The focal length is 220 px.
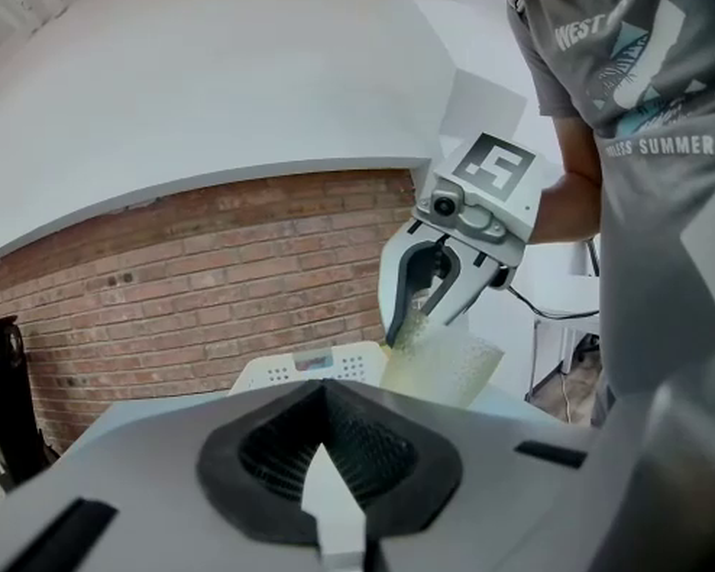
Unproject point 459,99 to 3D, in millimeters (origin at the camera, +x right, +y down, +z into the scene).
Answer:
(334, -557, 521)

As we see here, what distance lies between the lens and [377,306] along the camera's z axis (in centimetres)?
79.5

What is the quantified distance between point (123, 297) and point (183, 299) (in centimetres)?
23.2

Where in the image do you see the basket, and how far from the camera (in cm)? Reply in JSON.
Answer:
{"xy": [291, 369], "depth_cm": 41.0}

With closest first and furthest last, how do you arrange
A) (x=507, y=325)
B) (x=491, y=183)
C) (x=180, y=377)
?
(x=491, y=183) < (x=180, y=377) < (x=507, y=325)

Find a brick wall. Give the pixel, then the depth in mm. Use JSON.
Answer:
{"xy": [193, 287], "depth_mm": 571}

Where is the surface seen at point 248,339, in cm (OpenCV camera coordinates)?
(-35.4, 18.1, 64.9)

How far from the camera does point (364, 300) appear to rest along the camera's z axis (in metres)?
0.776

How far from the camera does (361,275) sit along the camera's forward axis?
76.3 centimetres

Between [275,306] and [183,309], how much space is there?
0.310 metres

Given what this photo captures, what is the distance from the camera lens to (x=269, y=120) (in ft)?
1.542

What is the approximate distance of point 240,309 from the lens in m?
0.632

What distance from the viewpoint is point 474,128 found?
622mm

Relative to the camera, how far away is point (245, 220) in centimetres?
60.8

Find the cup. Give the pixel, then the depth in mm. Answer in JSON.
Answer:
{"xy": [446, 364], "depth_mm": 152}

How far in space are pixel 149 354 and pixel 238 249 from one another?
49.3 cm

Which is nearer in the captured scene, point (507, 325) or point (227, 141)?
point (227, 141)

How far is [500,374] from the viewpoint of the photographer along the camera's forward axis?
793 millimetres

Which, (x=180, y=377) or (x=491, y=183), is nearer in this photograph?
(x=491, y=183)

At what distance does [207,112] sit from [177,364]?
80.2 centimetres
